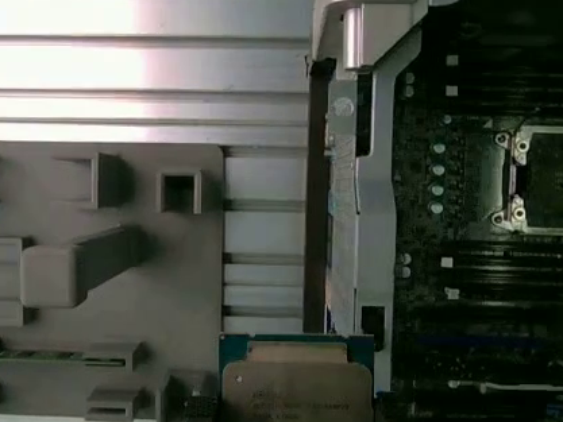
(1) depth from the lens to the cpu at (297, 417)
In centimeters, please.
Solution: approx. 15.1 cm
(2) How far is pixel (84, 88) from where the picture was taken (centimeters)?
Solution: approx. 39.3 cm
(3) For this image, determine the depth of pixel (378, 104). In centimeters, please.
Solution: approx. 23.9 cm
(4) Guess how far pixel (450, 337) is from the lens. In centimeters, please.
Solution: approx. 37.6 cm
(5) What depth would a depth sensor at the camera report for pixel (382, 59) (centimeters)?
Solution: approx. 23.5 cm
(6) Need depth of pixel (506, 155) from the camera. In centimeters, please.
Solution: approx. 37.2 cm
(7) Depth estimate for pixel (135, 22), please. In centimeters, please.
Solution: approx. 39.0 cm
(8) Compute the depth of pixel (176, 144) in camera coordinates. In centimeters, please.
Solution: approx. 39.0 cm
